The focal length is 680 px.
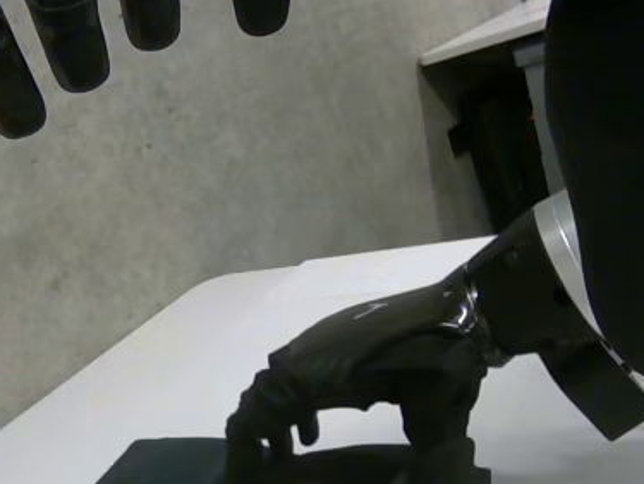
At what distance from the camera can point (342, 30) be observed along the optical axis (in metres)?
1.429

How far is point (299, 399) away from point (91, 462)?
0.315 m

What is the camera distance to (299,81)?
127.0 cm

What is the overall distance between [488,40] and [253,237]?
88.2cm

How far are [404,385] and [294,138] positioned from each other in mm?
977

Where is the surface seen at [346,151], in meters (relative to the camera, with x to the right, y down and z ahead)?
(0.047, -0.182, 1.388)

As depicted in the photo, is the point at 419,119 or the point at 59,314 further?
the point at 419,119

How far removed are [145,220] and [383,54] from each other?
34.15 inches

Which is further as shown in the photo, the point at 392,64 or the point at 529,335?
the point at 392,64

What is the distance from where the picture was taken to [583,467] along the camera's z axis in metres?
0.374

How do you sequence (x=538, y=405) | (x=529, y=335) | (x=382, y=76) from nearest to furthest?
1. (x=529, y=335)
2. (x=538, y=405)
3. (x=382, y=76)

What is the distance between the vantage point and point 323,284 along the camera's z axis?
79.1cm

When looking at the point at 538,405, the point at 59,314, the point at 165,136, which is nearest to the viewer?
the point at 538,405

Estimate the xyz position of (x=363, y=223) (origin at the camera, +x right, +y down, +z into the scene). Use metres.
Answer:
(0.084, -0.036, 1.412)

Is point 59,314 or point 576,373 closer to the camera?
point 576,373

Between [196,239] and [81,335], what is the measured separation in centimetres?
24.9

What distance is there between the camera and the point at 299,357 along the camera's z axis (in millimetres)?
321

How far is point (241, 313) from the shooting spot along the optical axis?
2.586 feet

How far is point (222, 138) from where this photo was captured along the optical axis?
1071 mm

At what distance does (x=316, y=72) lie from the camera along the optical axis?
132.5 cm

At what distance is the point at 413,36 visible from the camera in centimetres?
173.4

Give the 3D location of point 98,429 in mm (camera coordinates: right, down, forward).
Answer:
(-209, 176, 609)

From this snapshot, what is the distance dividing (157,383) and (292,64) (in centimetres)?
76.2
